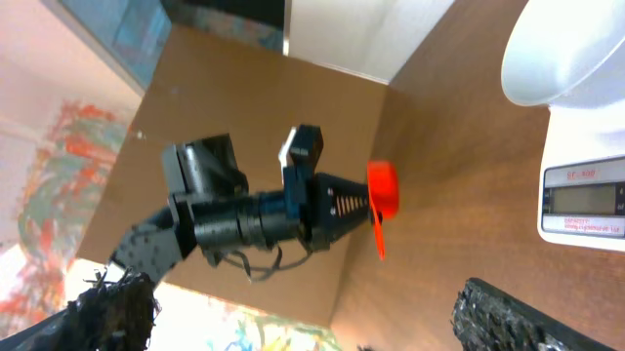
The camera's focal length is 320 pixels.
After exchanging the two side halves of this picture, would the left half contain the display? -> Yes
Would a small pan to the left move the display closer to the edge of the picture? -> Yes
